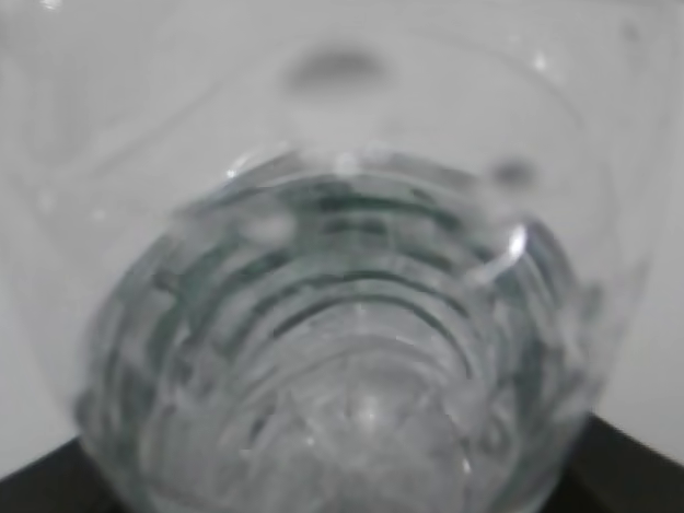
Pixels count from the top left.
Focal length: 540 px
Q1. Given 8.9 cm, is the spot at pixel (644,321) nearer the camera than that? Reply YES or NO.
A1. NO

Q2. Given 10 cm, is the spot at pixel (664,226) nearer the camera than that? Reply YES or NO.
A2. NO

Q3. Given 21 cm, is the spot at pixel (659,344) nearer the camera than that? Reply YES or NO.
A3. YES

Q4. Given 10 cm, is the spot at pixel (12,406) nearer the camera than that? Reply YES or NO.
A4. NO

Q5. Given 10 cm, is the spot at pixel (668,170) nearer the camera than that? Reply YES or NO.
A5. NO

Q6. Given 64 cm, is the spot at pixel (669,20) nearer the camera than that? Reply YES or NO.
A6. YES

